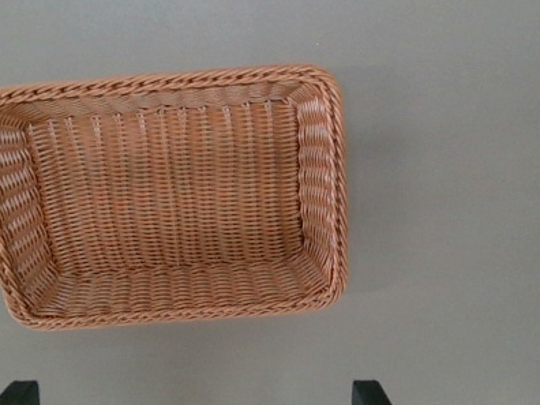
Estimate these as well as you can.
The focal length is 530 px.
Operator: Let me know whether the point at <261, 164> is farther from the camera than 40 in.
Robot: No.
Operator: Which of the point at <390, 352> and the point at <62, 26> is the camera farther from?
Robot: The point at <390, 352>.
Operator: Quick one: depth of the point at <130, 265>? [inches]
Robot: 22.3 in.
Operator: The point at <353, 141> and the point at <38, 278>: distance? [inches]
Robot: 14.1 in.
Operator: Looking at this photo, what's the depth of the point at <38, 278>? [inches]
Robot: 21.3 in.
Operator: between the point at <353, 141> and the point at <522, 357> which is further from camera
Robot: The point at <522, 357>.
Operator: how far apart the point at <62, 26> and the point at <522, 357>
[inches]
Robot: 24.6 in.
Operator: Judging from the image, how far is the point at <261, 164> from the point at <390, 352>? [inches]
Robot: 10.7 in.
